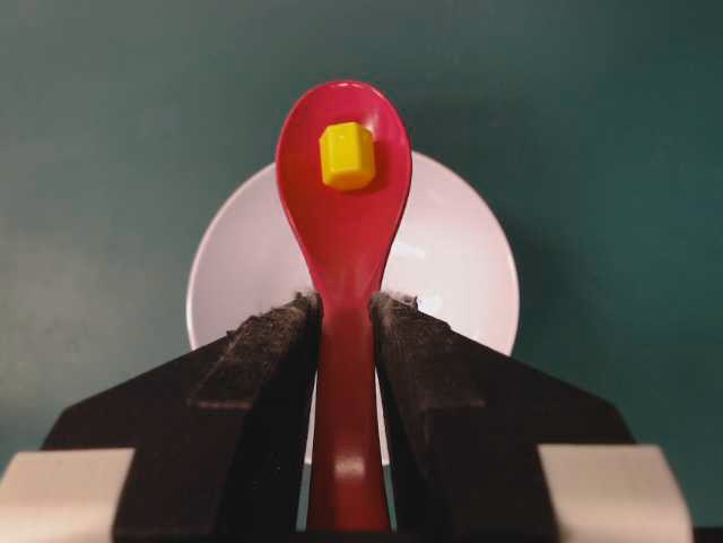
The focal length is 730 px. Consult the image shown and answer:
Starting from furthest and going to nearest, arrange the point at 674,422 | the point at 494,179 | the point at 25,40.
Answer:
1. the point at 25,40
2. the point at 494,179
3. the point at 674,422

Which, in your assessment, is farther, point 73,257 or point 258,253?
point 73,257

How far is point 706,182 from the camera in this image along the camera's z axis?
408 millimetres

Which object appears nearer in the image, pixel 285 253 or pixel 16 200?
pixel 285 253

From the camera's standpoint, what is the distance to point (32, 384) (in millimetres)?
414

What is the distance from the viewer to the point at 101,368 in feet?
1.35

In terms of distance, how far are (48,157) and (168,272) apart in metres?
0.11

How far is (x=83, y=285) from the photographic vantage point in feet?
1.40

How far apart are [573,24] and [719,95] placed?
0.09 metres

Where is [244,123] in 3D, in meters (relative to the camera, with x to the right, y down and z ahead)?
(-0.068, -0.095, 0.444)

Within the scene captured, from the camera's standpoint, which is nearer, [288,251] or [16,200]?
[288,251]

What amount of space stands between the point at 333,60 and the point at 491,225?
0.17m

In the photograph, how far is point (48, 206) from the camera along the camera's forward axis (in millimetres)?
443

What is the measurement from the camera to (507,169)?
0.42 meters

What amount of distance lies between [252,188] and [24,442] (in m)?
0.20

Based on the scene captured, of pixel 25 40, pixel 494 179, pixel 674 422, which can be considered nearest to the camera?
pixel 674 422

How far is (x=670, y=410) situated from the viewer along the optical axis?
0.38 meters

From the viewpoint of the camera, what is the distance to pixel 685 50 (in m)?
0.43

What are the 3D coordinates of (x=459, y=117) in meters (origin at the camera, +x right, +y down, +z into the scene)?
(0.060, -0.097, 0.432)

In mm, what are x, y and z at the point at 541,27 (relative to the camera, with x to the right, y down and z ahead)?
(111, -153, 442)

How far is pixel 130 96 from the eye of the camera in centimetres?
45.7

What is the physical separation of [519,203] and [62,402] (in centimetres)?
27.9

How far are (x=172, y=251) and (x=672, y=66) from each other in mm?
311
